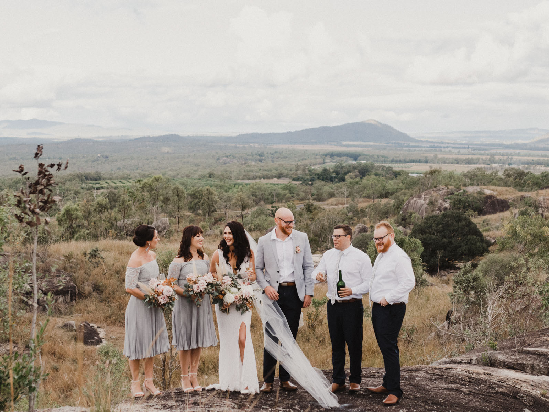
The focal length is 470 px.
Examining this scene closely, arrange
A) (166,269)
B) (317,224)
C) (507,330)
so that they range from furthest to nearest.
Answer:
(317,224) → (166,269) → (507,330)

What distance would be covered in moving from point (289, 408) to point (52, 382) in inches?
244

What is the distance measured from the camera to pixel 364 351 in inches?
416

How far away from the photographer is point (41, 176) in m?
3.55

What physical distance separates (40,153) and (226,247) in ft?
10.5

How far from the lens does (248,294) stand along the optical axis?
6.19m

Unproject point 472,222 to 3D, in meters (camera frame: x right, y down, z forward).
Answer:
(14.79, 1.23, 35.76)

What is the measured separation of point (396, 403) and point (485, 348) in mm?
4633

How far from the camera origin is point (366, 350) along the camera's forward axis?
10610 mm

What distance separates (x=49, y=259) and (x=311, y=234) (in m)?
28.8

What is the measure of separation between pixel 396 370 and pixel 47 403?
5338 millimetres

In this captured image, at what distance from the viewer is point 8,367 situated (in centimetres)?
389

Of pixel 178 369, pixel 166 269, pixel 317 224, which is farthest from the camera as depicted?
pixel 317 224

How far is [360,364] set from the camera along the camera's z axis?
6322mm

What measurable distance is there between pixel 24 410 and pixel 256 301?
317 cm

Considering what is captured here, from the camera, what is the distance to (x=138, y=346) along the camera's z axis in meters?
6.53

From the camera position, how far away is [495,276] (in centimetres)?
1974

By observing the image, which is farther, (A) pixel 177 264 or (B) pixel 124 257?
(B) pixel 124 257

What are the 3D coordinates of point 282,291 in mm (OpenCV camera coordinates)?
(104, 1120, 6297)

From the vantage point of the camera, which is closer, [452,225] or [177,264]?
[177,264]

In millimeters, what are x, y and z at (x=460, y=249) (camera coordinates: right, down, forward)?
(12452, 2903, 32168)

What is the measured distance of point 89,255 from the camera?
66.2 ft
